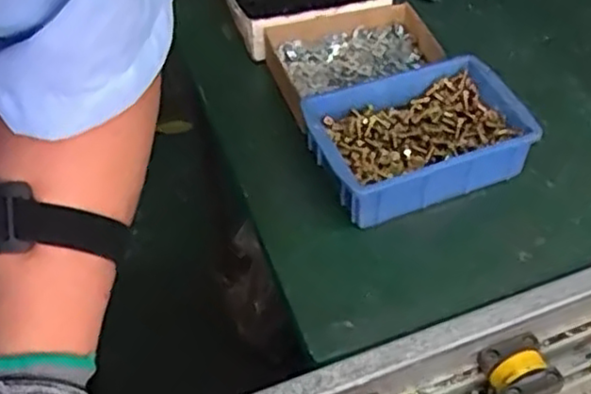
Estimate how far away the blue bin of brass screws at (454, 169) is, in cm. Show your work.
Endpoints: (319, 164), (516, 95)
Actual span ≈ 20.4 cm
Apparent span = sqrt((516 - 319)^2 + (164 - 95)^2) = 209 px
Focal length ≈ 710 px
Depth = focal length * actual span / apparent span = 710 * 20.4 / 209 = 69.3 cm
